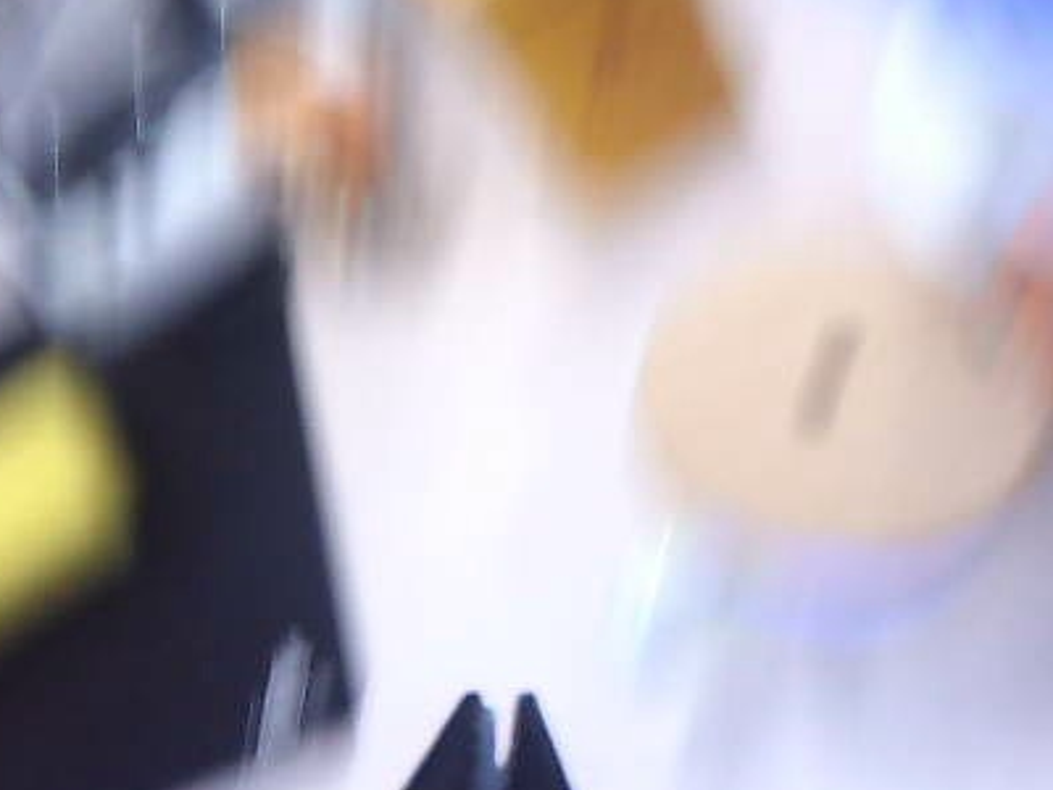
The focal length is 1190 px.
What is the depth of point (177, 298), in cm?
49.1
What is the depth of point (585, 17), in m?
0.395
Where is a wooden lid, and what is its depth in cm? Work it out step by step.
Position in the image: (830, 391)
Edges: (662, 322), (1030, 465)
Span in the image = √((1030 - 662)² + (465 - 322)²) = 395 px
Physical span ≈ 10.3 cm
Distance from the camera = focal length · physical span / span in the image = 1190 · 10.3 / 395 = 31.0 cm
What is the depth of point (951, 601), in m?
0.335
